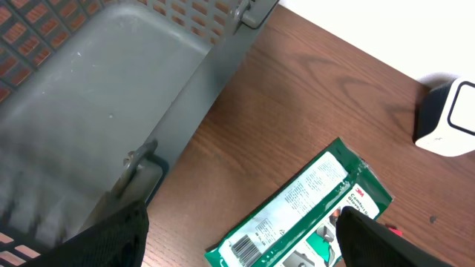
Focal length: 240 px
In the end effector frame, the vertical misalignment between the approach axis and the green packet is 22.2 cm down.
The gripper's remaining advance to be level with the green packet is 18.1 cm.
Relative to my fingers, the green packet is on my right.
